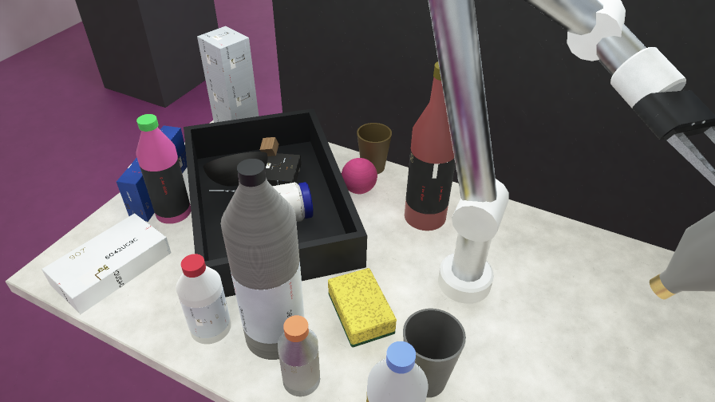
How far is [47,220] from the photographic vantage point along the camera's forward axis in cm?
216.3

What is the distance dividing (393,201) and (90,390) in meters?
1.20

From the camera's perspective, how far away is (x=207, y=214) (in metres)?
0.98

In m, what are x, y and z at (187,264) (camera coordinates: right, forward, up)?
(-0.222, 0.708, -0.083)

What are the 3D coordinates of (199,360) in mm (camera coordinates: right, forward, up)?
(-223, 764, -224)

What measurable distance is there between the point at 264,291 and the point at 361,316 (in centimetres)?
17.6

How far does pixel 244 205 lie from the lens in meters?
0.60

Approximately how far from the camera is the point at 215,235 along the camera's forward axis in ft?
3.09

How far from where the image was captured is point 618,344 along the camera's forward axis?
793 mm

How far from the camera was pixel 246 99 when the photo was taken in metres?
1.12

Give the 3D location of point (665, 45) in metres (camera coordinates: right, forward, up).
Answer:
(0.545, 0.960, 0.276)

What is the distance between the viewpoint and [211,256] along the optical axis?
906 mm

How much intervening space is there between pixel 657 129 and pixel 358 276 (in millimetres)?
450

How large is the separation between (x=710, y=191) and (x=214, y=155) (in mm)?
997

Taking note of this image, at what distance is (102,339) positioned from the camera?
814 mm

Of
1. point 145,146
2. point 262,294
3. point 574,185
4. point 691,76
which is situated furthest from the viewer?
point 574,185

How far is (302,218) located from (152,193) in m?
0.26

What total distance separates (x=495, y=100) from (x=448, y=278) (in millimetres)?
507

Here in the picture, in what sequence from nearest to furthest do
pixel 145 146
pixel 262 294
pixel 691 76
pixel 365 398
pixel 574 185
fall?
pixel 262 294
pixel 365 398
pixel 145 146
pixel 691 76
pixel 574 185

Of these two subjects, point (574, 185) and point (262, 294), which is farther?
point (574, 185)

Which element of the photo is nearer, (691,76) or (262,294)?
(262,294)

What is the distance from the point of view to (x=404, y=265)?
0.90 meters
